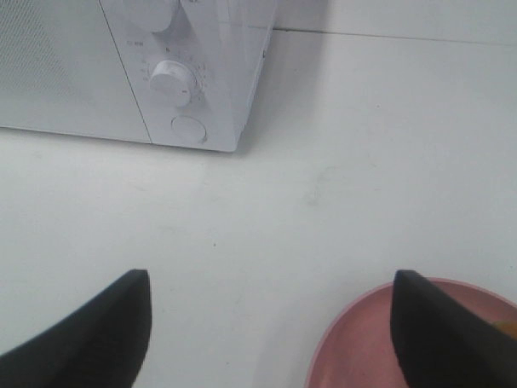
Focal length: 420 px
Prompt: Report the distance the power knob at pixel (x=173, y=81) lies ahead of the fingertips along the gripper's heading. (in cm) Round it.
Response: roughly 26 centimetres

Prompt: Q: in the gripper's own frame, how should the end effector translate to align with the microwave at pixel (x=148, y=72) in cm? Round it.
Response: left by 10 centimetres and up by 3 centimetres

Prompt: How far must the end effector move forward until its tips are level with the microwave in cm? Round it.
Response: roughly 28 centimetres

Prompt: Does reaching the power knob at pixel (x=173, y=81) mean moving the hand left or right?
Response: left

Prompt: distance left right from fingers to the pink plate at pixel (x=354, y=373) in cm? Round it.
Response: right by 6 centimetres

Prompt: Could you tell me the side and height adjustment to line the gripper up with the timer knob at pixel (x=152, y=16) in cm? Round it.
Response: left by 8 centimetres and up by 8 centimetres

Prompt: What vertical offset, in the gripper frame, lies between the pink plate and the gripper's approach axis in cm? Round it.
Response: down by 16 centimetres

Prompt: Quick check: fingertips to the pink plate, along the approach axis, how far in cm? Round it.
Response: roughly 14 centimetres

